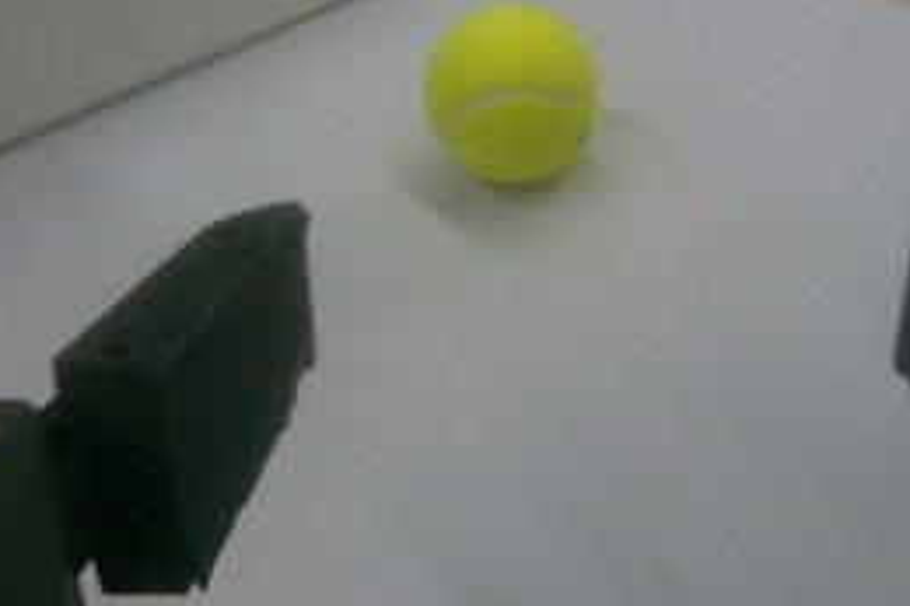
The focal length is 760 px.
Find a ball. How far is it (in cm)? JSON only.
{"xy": [509, 96], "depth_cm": 26.2}
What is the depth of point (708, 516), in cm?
19.9
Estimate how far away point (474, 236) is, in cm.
28.3
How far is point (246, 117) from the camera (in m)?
0.347
